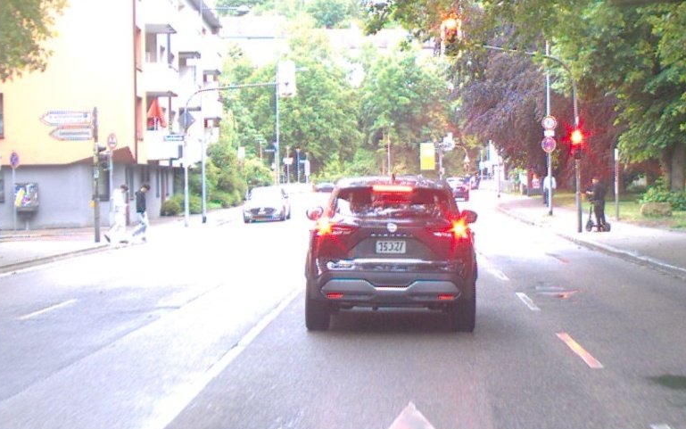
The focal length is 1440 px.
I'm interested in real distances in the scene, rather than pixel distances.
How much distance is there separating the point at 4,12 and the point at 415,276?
60.1 feet

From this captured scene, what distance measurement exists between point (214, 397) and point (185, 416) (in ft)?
2.78

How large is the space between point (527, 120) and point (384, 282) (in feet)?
196

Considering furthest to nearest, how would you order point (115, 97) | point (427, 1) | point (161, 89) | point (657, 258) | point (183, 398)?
1. point (161, 89)
2. point (115, 97)
3. point (427, 1)
4. point (657, 258)
5. point (183, 398)

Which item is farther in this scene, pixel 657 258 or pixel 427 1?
pixel 427 1

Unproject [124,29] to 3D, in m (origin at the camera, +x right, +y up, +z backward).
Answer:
(-8.49, 6.85, -56.73)

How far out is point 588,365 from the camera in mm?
12351

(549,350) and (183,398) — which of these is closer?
(183,398)

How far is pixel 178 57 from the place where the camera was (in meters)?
75.0

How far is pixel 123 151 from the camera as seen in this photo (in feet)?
188

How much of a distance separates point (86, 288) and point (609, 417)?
15.1 metres

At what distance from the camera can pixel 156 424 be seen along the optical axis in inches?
369

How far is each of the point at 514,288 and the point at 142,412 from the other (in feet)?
41.5

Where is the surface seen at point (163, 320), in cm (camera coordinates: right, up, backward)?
(-207, -117, -1698)

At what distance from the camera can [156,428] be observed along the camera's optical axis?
9.27 metres

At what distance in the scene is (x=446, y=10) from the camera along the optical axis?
39.9m

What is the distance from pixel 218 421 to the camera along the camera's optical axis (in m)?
9.58

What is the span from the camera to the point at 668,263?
2745cm

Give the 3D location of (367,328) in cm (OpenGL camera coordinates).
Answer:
(26, -116, -1544)

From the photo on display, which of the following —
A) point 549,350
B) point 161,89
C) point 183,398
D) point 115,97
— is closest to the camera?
point 183,398

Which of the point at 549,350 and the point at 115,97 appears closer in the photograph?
the point at 549,350

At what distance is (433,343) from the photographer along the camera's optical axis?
1435 cm

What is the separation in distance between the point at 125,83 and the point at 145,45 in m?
5.46
